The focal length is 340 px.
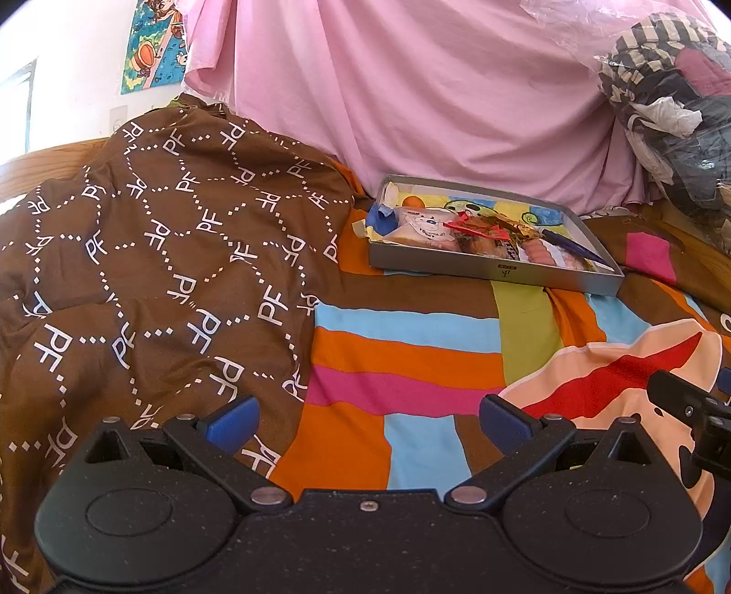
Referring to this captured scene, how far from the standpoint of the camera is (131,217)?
291mm

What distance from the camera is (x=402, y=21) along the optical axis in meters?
0.452

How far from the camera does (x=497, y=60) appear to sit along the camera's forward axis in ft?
1.596

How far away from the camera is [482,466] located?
22.7 cm

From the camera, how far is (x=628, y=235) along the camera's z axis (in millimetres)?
398

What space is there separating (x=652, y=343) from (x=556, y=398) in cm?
16.1

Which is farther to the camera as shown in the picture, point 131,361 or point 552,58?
point 552,58

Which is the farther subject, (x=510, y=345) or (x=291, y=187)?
(x=291, y=187)

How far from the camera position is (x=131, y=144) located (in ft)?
1.066

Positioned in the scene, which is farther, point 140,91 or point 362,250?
point 140,91

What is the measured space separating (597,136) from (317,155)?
1.934 feet

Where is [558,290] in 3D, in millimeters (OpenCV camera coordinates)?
(245, -32, 394)

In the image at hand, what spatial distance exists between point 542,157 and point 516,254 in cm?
30.6

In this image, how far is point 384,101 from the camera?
518 mm

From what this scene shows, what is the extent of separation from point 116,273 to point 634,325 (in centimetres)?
59.7

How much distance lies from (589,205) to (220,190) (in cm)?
65.7

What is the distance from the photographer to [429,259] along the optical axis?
39.8 cm

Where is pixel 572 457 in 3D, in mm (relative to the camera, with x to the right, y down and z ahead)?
(59, 41, 80)

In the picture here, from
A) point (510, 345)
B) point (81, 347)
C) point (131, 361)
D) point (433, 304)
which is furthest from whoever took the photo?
point (433, 304)

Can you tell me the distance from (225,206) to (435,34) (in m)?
0.502

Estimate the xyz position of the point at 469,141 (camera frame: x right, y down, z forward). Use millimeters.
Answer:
(183, -315, 546)

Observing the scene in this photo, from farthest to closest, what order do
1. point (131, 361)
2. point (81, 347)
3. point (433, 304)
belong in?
1. point (433, 304)
2. point (131, 361)
3. point (81, 347)

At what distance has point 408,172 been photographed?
576 mm
